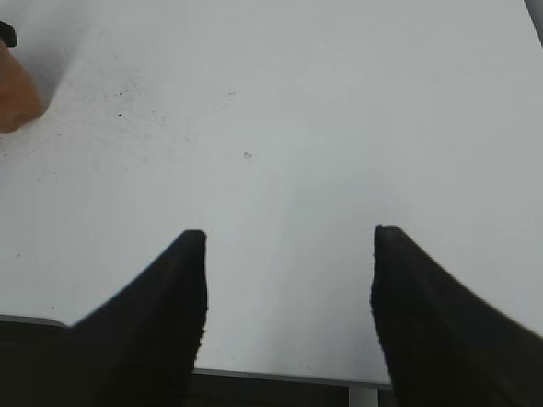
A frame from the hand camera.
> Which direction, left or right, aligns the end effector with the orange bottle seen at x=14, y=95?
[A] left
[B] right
A
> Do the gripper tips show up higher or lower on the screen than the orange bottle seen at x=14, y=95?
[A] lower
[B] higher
A
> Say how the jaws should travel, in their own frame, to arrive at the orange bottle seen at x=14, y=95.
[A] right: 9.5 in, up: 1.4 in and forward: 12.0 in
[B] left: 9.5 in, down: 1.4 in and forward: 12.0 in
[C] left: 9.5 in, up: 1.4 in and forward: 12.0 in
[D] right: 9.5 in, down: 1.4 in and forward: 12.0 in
B
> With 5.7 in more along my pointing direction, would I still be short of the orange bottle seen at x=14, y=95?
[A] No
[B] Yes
B
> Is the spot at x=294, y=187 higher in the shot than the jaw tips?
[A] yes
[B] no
A
